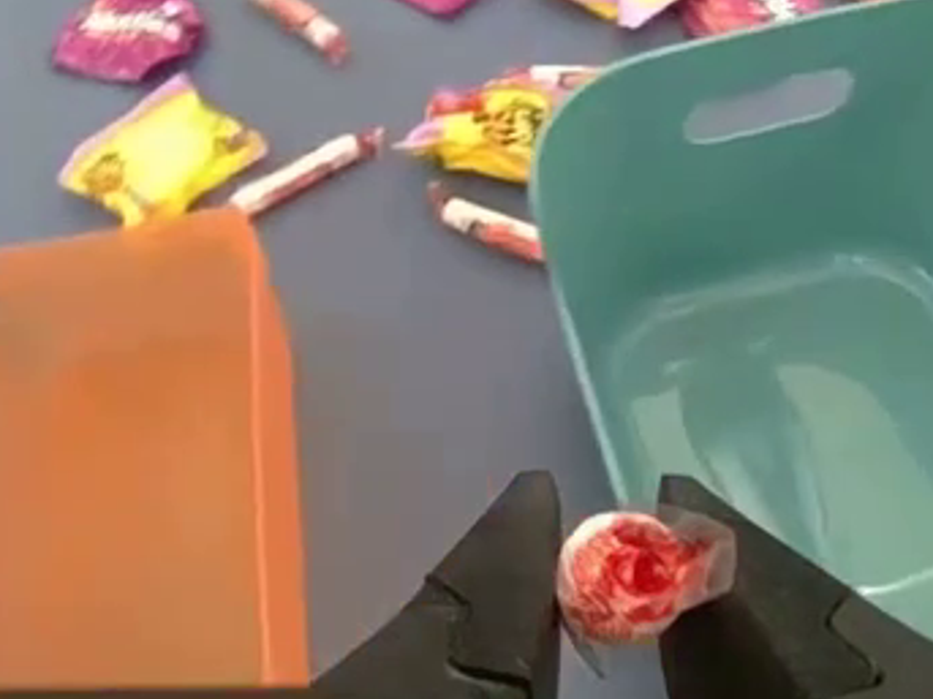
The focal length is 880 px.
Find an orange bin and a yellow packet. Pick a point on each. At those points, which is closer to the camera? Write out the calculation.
Orange bin: pixel (74, 564), depth ≈ 32.4 cm
Yellow packet: pixel (164, 156), depth ≈ 39.9 cm
Comparison: 32.4 < 39.9
Closer to the camera: orange bin
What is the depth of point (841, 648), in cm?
6.5
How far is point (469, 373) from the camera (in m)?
0.357
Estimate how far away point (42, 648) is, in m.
0.309
